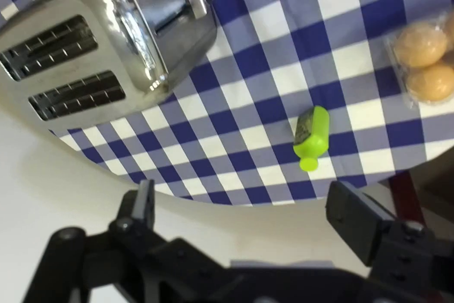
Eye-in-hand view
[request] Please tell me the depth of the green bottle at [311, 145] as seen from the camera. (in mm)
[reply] ~410 millimeters
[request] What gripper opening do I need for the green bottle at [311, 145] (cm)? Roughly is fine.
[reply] ~4 centimeters
